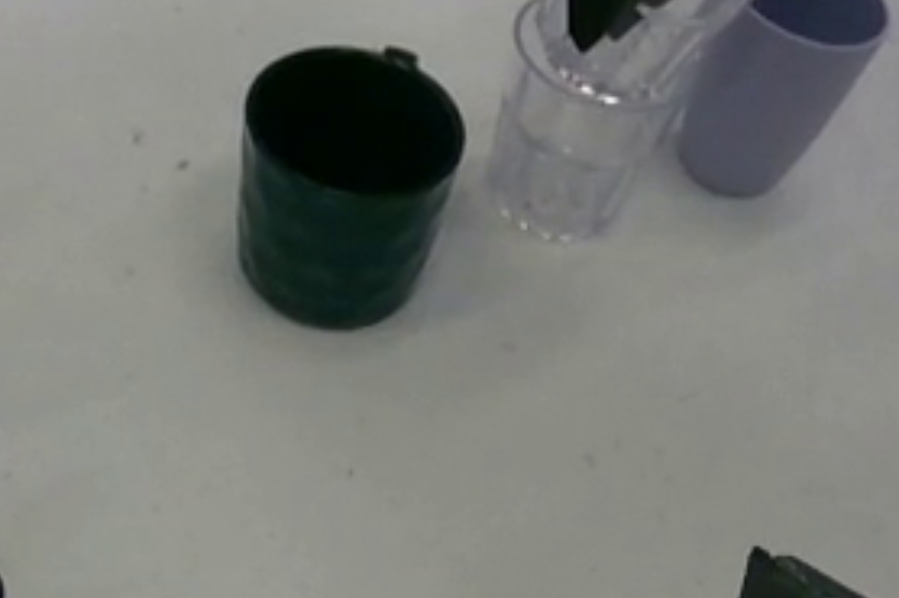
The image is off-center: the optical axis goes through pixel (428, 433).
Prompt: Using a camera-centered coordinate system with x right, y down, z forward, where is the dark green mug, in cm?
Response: -3.2, -12.8, 55.1

